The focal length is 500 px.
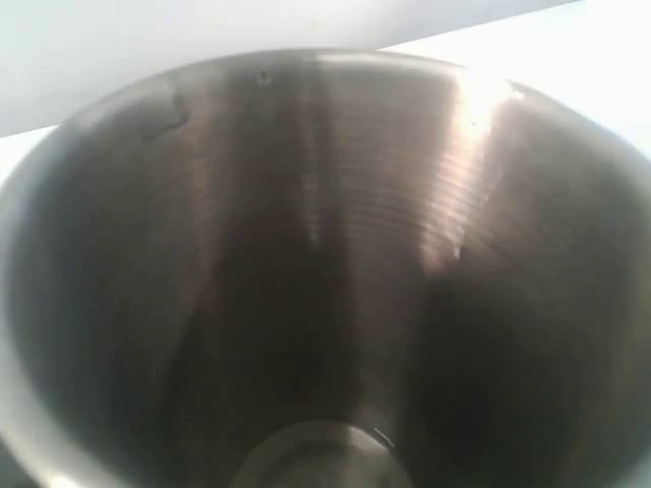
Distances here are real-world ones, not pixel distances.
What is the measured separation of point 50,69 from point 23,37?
0.024 metres

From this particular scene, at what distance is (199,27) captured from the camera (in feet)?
1.165

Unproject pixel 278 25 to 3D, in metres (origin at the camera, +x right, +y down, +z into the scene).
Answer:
(-0.036, -0.151, 0.389)

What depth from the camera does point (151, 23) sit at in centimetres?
33.4

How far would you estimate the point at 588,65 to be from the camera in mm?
372

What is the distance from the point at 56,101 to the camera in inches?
12.96

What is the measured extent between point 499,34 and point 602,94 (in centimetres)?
10.7

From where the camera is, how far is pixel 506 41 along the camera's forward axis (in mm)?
400

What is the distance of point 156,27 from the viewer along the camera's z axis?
1.108 feet

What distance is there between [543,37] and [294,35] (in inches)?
7.93

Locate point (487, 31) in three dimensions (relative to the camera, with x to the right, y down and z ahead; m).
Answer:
(0.134, -0.157, 0.415)

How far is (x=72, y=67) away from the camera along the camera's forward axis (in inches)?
12.70

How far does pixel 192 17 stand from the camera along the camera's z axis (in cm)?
34.8

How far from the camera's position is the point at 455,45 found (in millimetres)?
392

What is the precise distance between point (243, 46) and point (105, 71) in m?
0.103

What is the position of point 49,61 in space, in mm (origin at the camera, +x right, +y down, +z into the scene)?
(-170, -99, 313)
